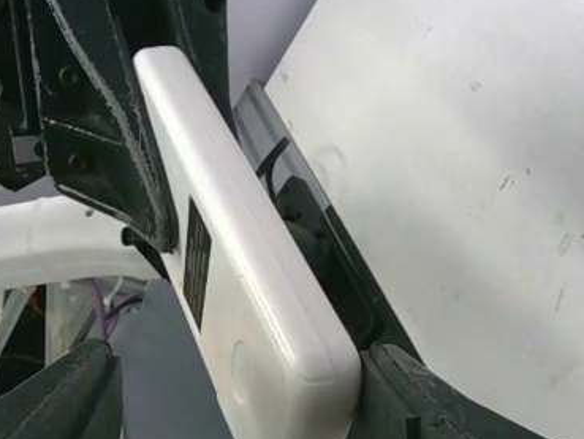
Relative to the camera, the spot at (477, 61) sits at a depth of 47.6cm.
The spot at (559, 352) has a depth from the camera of 34.6cm.
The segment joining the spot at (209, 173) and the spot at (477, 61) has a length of 35.3cm.
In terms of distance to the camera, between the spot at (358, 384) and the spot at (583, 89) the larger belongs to the spot at (583, 89).
